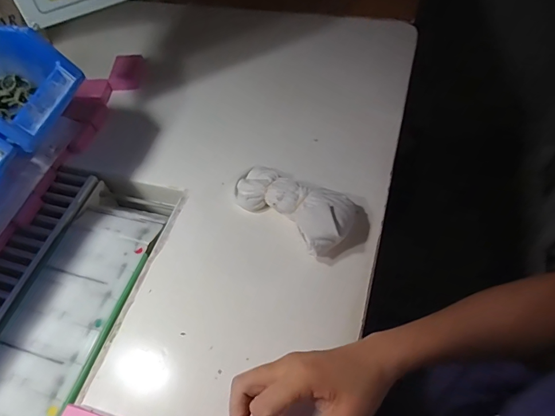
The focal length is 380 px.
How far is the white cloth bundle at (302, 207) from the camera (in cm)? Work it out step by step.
Endpoints: (243, 173), (349, 243)
Actual size ≈ 15.4 cm
Apparent size = sqrt((349 - 243)^2 + (243 - 173)^2) = 127 px
Distance from the camera = focal length * actual size / apparent size = 380 * 15.4 / 127 = 46.1 cm
